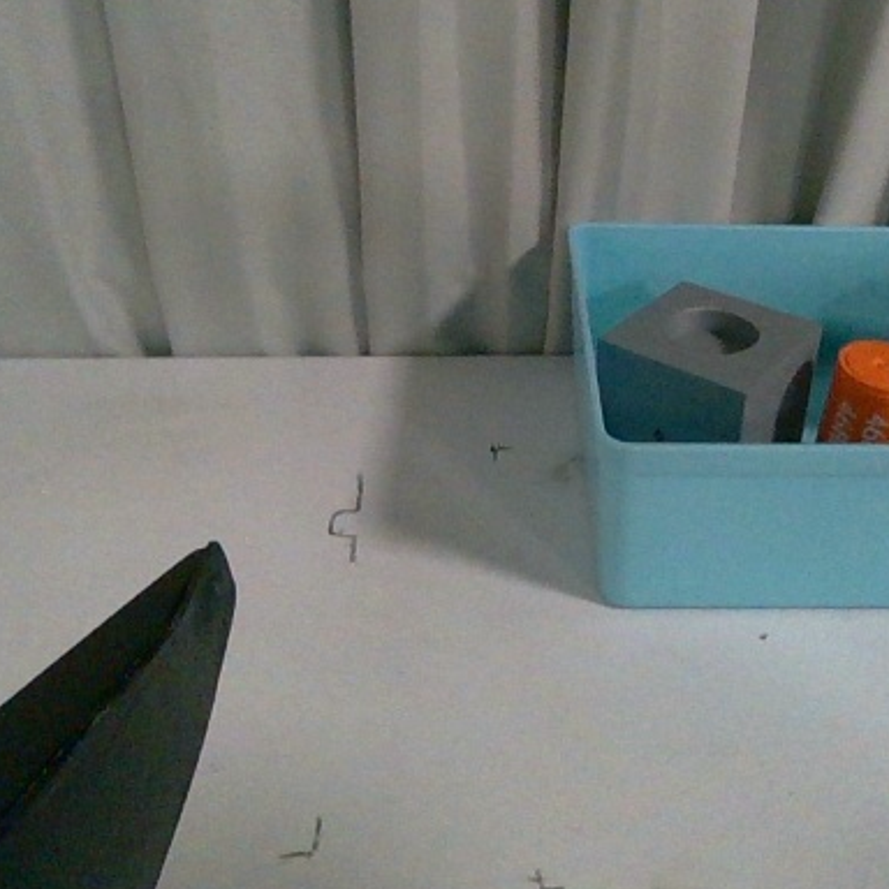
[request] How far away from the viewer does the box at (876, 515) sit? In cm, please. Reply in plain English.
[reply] The range from the camera to the box at (876, 515) is 40.5 centimeters.
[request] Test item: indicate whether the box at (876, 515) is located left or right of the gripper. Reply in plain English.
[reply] With respect to the fingers, the box at (876, 515) is located on the right.
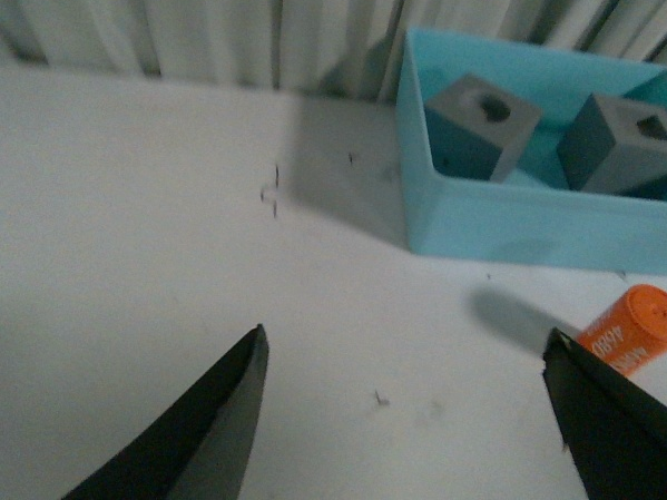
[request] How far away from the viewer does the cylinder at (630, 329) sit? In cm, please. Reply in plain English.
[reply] The range from the camera to the cylinder at (630, 329) is 29.6 centimeters.
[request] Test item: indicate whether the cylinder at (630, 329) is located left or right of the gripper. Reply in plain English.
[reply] With respect to the fingers, the cylinder at (630, 329) is located on the right.
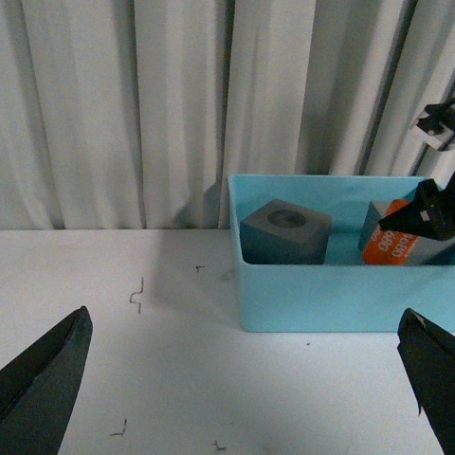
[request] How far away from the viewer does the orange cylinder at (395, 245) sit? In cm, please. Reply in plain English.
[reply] The range from the camera to the orange cylinder at (395, 245) is 45.6 centimeters.
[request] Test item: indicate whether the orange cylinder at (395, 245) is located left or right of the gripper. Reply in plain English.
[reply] With respect to the fingers, the orange cylinder at (395, 245) is located on the right.
